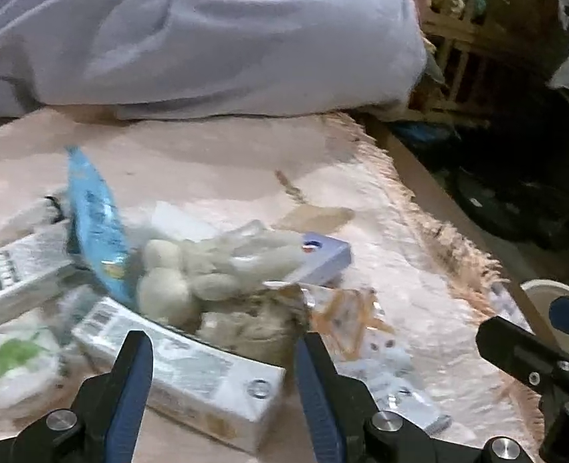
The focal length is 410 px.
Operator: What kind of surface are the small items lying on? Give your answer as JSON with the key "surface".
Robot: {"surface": "pale pinkish fabric"}
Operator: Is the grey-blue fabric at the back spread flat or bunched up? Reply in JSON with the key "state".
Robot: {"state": "bunched up"}
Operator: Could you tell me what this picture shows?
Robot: Dark gripper fingers reach toward a jumble of small boxes, crumpled wads and wrapper-like scraps on a pale cloth, with a heap of grey-blue fabric behind.
Operator: camera to the spot at column 372, row 385 longer than camera to the spot at column 269, row 59?
Robot: Nope
Operator: Which one is more distant from the lens: the heaped grey-blue quilt at column 161, row 9 or the spot at column 319, row 127?
Robot: The spot at column 319, row 127 is the farther one.
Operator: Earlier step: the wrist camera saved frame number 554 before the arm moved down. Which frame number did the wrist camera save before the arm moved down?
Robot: It saved frame number 554.
Operator: Looking at this photo, what's the depth of the spot at column 511, row 242? A rough figure will do.
Robot: It's roughly 117 cm from the lens.
Operator: So how far is the heaped grey-blue quilt at column 161, row 9 from the spot at column 372, row 385? A rough figure will do.
Robot: They're about 38 cm apart.
